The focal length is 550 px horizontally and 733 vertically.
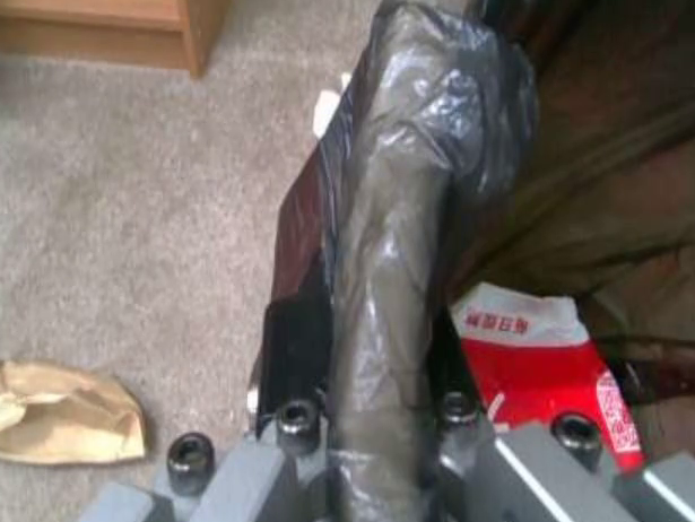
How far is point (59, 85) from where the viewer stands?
78.8 centimetres

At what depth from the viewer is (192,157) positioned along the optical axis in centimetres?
71.6

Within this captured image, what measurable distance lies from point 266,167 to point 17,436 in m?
0.363

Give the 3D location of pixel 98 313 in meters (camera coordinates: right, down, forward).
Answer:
(-0.282, 0.045, 0.604)

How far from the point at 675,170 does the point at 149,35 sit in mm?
708

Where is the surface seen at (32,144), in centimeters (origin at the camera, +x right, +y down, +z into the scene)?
(-43.7, -12.1, 73.1)

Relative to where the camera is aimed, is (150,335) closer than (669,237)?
No

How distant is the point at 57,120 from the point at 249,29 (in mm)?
299

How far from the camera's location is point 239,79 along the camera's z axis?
2.590ft

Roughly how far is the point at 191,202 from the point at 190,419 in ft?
0.732

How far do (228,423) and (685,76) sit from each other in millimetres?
444

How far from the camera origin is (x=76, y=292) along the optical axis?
61.7 centimetres

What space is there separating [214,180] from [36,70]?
352mm

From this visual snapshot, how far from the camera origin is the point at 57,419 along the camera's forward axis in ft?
1.649

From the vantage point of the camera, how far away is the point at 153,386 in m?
0.563

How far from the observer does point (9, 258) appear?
0.639 metres

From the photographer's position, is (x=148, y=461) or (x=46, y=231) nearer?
(x=148, y=461)

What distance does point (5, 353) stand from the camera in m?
0.579

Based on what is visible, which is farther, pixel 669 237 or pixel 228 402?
pixel 228 402

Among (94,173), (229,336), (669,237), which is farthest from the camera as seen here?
(94,173)

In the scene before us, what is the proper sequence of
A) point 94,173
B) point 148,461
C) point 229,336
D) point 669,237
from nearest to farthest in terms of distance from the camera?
point 669,237, point 148,461, point 229,336, point 94,173

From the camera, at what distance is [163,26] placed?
751 mm

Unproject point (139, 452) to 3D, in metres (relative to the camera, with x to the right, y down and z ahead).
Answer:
(-0.197, 0.137, 0.509)
